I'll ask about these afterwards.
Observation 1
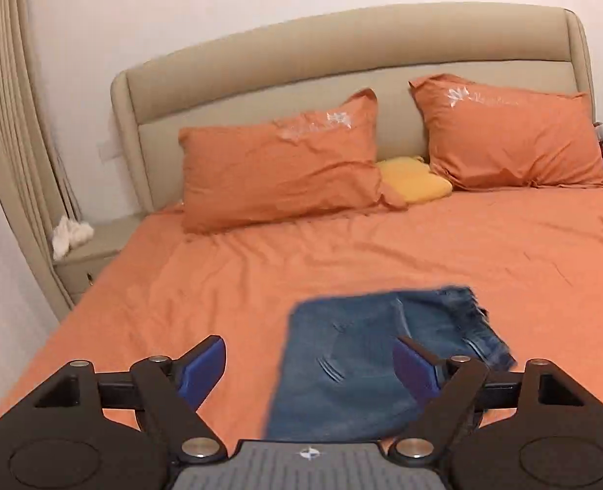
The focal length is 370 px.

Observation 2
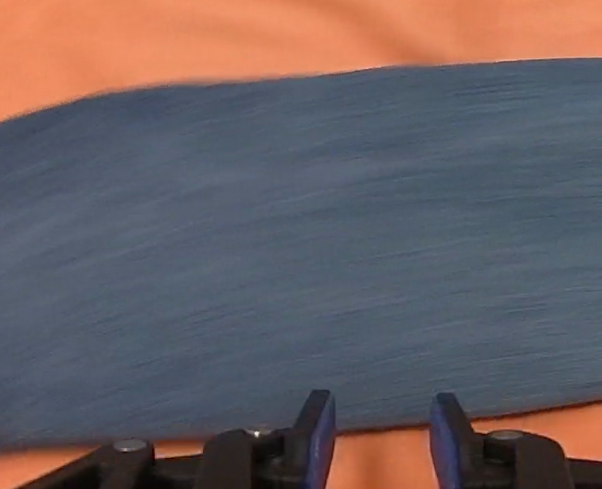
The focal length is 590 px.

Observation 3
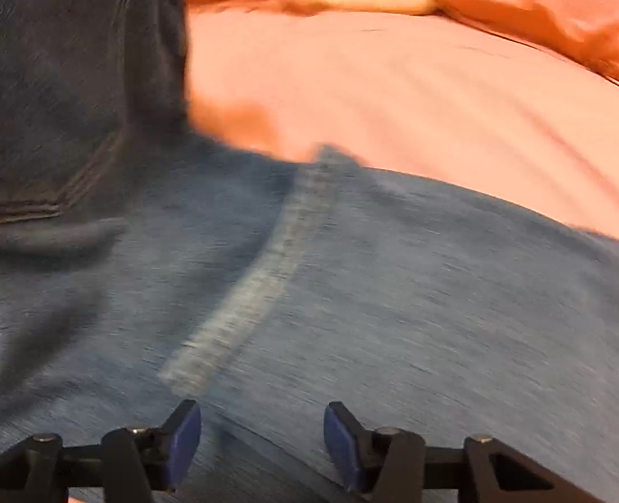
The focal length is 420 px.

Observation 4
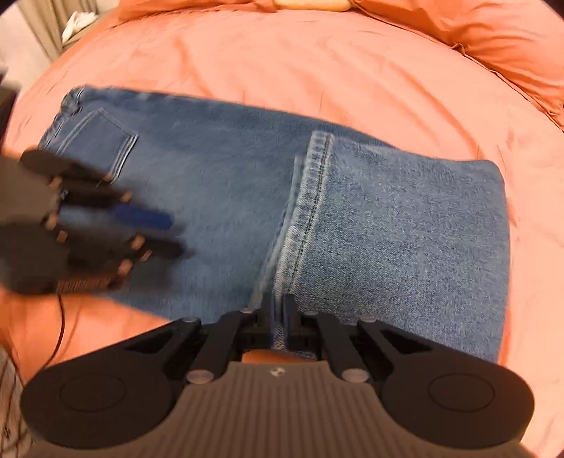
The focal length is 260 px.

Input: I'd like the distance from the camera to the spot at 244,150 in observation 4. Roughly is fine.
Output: Looks like 0.27 m.
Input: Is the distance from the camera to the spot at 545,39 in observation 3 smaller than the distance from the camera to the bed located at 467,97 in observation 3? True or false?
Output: False
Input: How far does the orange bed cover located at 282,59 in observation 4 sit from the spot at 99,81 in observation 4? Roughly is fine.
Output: Somewhere around 0.42 m.
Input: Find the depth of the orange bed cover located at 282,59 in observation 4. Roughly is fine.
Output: Depth: 0.35 m.
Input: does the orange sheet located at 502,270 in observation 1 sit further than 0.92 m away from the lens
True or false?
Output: False
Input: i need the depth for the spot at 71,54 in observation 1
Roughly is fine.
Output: About 1.31 m.
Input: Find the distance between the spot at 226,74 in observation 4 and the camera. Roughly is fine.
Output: Depth: 0.34 m.
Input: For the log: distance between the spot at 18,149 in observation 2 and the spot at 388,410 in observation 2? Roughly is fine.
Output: approx 0.31 m
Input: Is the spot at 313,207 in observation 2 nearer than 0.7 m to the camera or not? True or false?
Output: True
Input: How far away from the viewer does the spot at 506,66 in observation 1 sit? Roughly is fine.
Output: 1.08 m, roughly.
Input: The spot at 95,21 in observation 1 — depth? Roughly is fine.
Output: The spot at 95,21 in observation 1 sits about 1.24 m away.
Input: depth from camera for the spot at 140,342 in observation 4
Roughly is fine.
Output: About 0.07 m.
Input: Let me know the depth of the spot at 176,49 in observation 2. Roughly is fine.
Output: The spot at 176,49 in observation 2 sits about 0.42 m away.
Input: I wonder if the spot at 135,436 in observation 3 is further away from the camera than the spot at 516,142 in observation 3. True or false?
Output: False
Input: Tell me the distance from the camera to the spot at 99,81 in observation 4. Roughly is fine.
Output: About 0.40 m from the camera.
